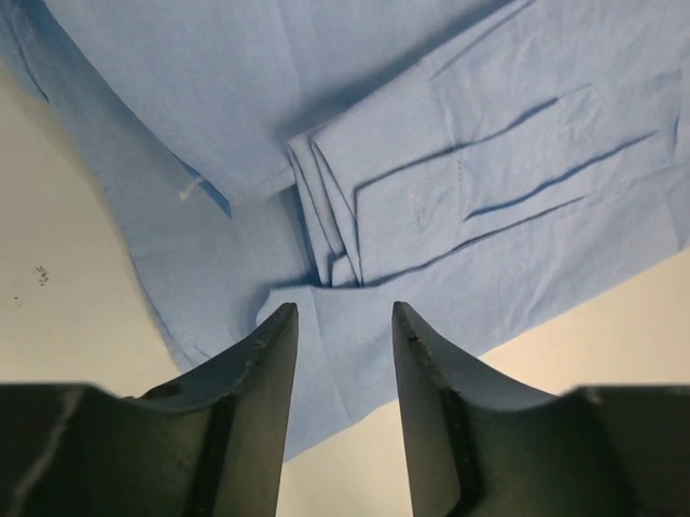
**Question:** Is the flat panel at <485, 162> less than 14 cm out from the lens? Answer yes or no.
**Answer:** No

**Question:** Is the spot at <178, 268> less than 40 cm out from the lens? Answer yes or no.
**Answer:** Yes

**Question:** Is the spot at <478, 57> less than 8.6 cm out from the lens? Answer yes or no.
**Answer:** No

